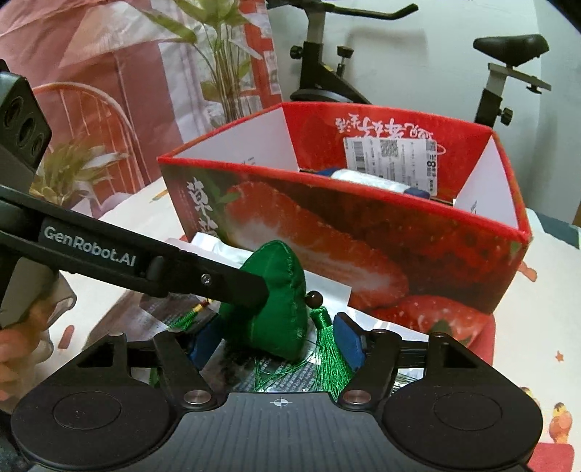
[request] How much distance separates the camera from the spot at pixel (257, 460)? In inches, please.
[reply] From the lens, the spot at pixel (257, 460) is about 1.5 in away.
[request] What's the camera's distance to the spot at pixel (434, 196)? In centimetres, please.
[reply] The spot at pixel (434, 196) sits 30.6 cm from the camera.
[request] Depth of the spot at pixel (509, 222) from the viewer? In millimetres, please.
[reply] From where the picture was taken, the spot at pixel (509, 222) is about 112 mm away.
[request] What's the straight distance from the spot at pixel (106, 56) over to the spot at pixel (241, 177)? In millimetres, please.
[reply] Measured in 3D, the distance from the spot at pixel (106, 56) to the spot at pixel (241, 177) is 468 mm.
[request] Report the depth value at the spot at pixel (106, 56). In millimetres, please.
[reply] From where the picture was taken, the spot at pixel (106, 56) is about 334 mm away.
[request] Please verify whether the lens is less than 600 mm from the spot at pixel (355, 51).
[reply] No
